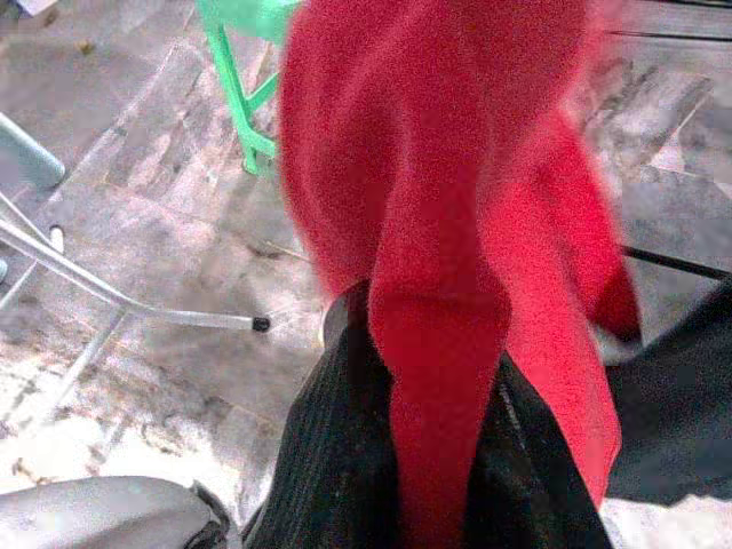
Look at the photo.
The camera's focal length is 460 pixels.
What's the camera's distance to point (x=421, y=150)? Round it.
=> 6 centimeters
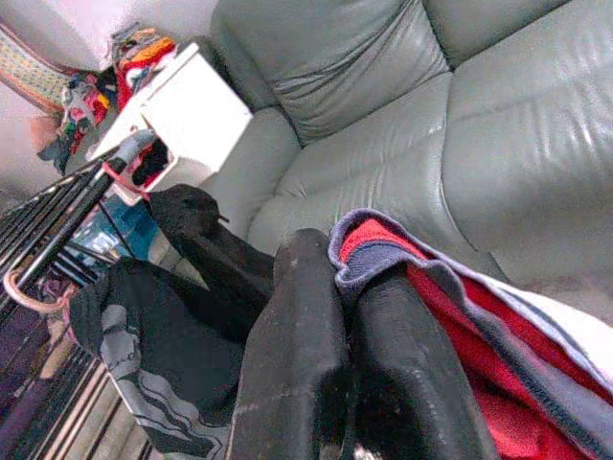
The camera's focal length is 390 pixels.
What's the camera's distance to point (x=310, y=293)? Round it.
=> 7 centimeters
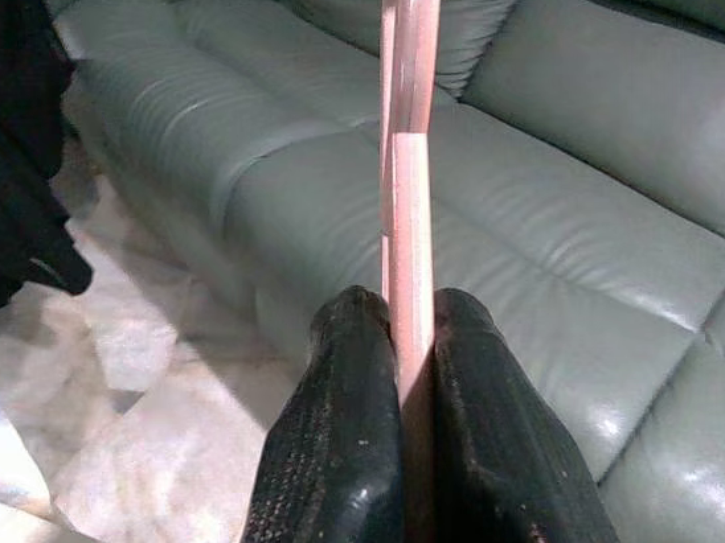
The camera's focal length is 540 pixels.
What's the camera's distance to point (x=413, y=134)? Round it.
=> 9 centimeters
